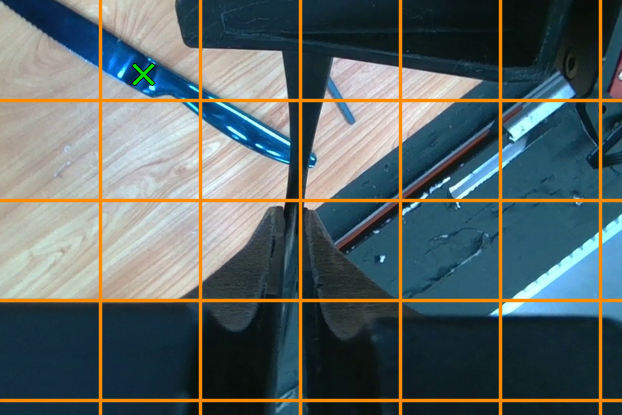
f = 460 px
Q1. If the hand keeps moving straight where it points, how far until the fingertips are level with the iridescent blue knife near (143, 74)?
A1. 11.7 cm.

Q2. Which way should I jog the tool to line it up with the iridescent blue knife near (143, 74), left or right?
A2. Left.

